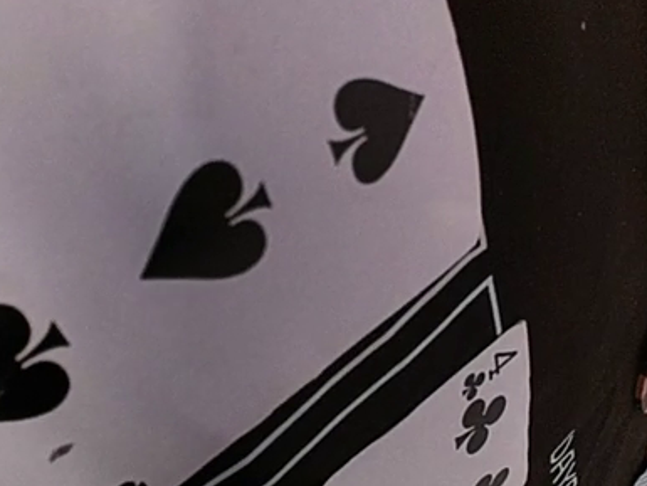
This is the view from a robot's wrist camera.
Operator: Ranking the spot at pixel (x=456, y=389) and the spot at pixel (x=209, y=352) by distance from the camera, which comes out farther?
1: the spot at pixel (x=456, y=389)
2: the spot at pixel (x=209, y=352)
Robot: 1
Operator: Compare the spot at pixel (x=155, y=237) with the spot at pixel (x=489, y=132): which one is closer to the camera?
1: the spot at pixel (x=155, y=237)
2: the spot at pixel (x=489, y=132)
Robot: 1
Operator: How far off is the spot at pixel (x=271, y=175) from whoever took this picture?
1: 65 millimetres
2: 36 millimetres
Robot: 1
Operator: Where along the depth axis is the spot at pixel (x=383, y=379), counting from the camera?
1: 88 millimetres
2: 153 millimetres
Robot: 1
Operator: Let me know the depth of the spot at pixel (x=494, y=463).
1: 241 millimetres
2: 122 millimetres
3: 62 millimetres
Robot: 2
